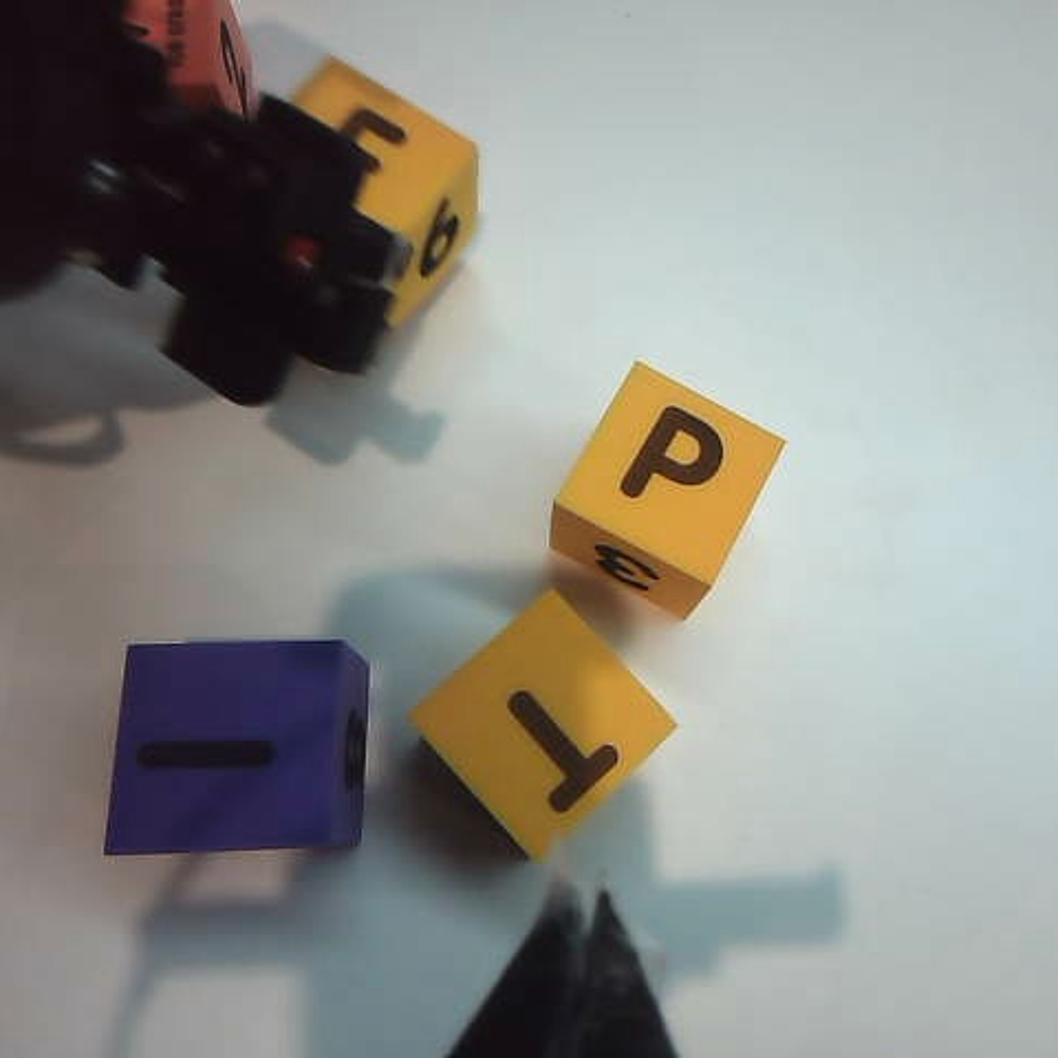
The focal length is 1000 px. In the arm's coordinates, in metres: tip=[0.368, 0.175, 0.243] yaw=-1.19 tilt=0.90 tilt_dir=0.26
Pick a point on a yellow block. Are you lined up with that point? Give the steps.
Yellow block: at (545, 721)
Spot straight below the gripper: (542, 893)
Offset right in the image ≈ -0.004 m
Offset up in the image ≈ 0.042 m
Image right, in the arm's axes = (cos(yaw), sin(yaw)) = (cos(-1.19), sin(-1.19)) = (0.372, -0.928)
Image up, in the arm's axes = (-sin(yaw), cos(yaw)) = (0.928, 0.372)
Move = offset right × image right + offset up × image up = -0.004 × (0.372, -0.928) + 0.042 × (0.928, 0.372) = (0.037, 0.019) m
Goal = tip + move = (0.368, 0.175) + (0.037, 0.019) = (0.405, 0.194) m
Length of the move = √(0.037² + 0.019²) = 0.042 m
Lined up (within 0.02 m)? 0.042 ≥ 0.02, so no
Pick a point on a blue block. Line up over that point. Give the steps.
Blue block: at (241, 737)
Spot straight below the gripper: (542, 893)
Offset right in the image ≈ -0.076 m
Offset up in the image ≈ 0.035 m
Image right, in the arm's axes = (cos(yaw), sin(yaw)) = (cos(-1.19), sin(-1.19)) = (0.372, -0.928)
Image up, in the arm's axes = (-sin(yaw), cos(yaw)) = (0.928, 0.372)
Move = offset right × image right + offset up × image up = -0.076 × (0.372, -0.928) + 0.035 × (0.928, 0.372) = (0.004, 0.084) m
Goal = tip + move = (0.368, 0.175) + (0.004, 0.084) = (0.372, 0.259) m
Length of the move = √(0.004² + 0.084²) = 0.084 m
Lined up before moving (within 0.02 m)? 0.084 ≥ 0.02, so no
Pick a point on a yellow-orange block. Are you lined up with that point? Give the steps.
Yellow-orange block: at (424, 181)
Spot straight below the gripper: (542, 893)
Offset right in the image ≈ -0.047 m
Offset up in the image ≈ 0.188 m
Image right, in the arm's axes = (cos(yaw), sin(yaw)) = (cos(-1.19), sin(-1.19)) = (0.372, -0.928)
Image up, in the arm's axes = (-sin(yaw), cos(yaw)) = (0.928, 0.372)
Move = offset right × image right + offset up × image up = -0.047 × (0.372, -0.928) + 0.188 × (0.928, 0.372) = (0.157, 0.114) m
Goal = tip + move = (0.368, 0.175) + (0.157, 0.114) = (0.525, 0.289) m
Length of the move = √(0.157² + 0.114²) = 0.194 m
Lined up (within 0.02 m)? 0.194 ≥ 0.02, so no
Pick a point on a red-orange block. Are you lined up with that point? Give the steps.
Red-orange block: at (197, 34)
Spot straight below the gripper: (542, 893)
Offset right in the image ≈ -0.120 m
Offset up in the image ≈ 0.236 m
Image right, in the arm's axes = (cos(yaw), sin(yaw)) = (cos(-1.19), sin(-1.19)) = (0.372, -0.928)
Image up, in the arm's axes = (-sin(yaw), cos(yaw)) = (0.928, 0.372)
Move = offset right × image right + offset up × image up = -0.120 × (0.372, -0.928) + 0.236 × (0.928, 0.372) = (0.174, 0.199) m
Goal = tip + move = (0.368, 0.175) + (0.174, 0.199) = (0.542, 0.374) m
Length of the move = √(0.174² + 0.199²) = 0.264 m
Lined up (within 0.02 m)? 0.264 ≥ 0.02, so no
